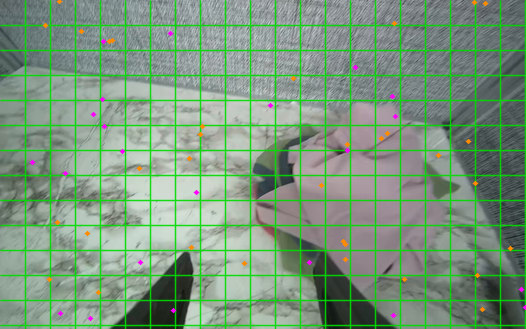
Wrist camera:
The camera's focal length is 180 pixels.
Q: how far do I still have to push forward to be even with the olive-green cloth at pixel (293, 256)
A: 97 millimetres
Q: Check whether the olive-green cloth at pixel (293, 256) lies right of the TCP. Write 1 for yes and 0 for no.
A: 1
